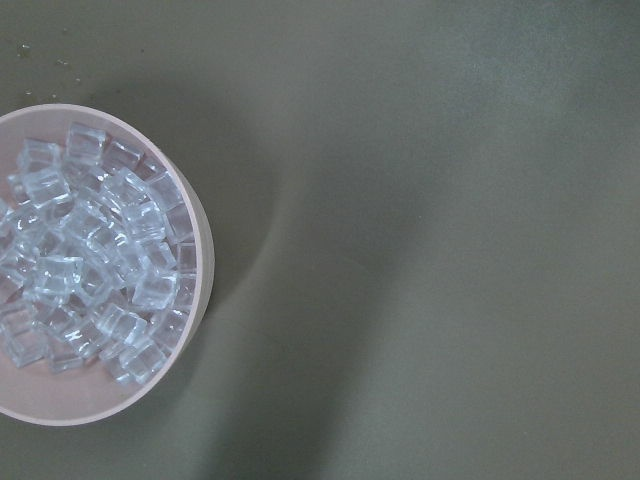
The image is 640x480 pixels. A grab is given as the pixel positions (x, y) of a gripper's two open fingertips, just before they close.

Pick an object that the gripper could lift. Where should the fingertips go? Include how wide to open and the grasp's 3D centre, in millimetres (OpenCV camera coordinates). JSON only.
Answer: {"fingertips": [[57, 237], [63, 316]], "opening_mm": 55, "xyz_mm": [-180, 27, 319]}

